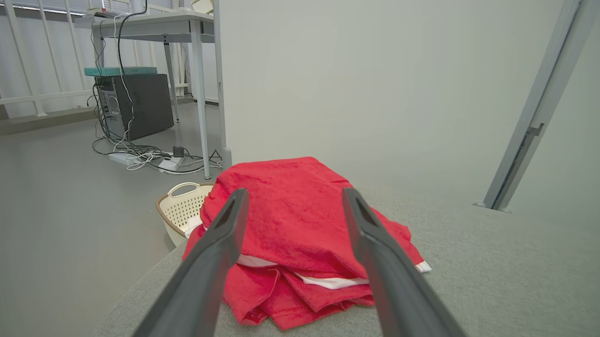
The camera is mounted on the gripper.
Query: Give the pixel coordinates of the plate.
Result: Can't see any plate.
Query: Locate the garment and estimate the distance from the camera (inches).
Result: column 295, row 221, 9.9 inches
